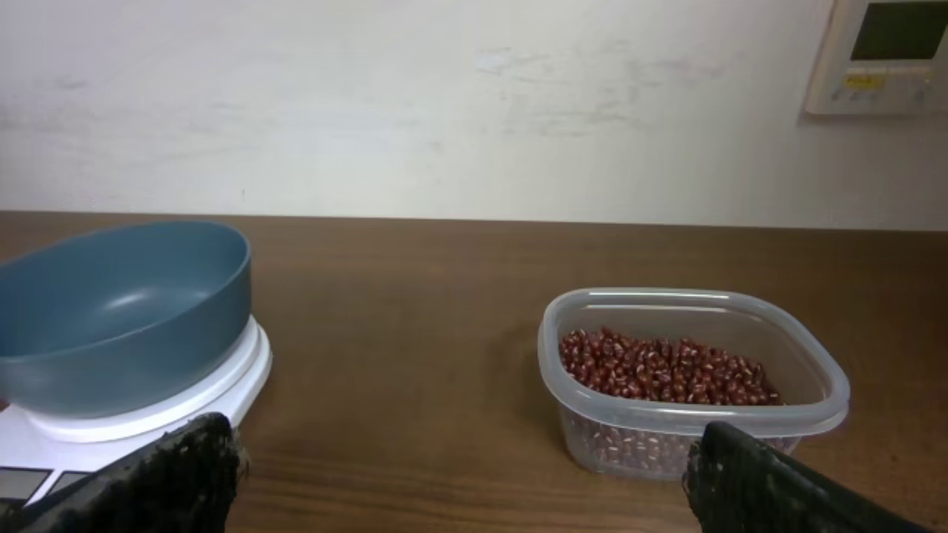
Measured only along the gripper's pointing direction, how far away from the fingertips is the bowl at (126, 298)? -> 25.3 cm
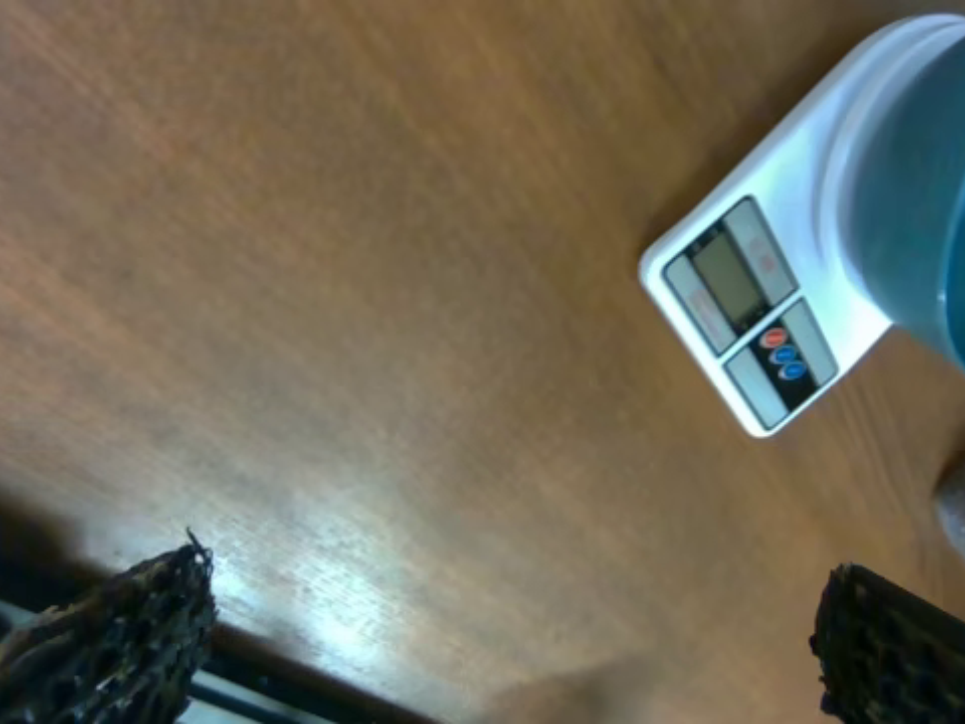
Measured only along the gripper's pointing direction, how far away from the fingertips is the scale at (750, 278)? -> 24.0 cm
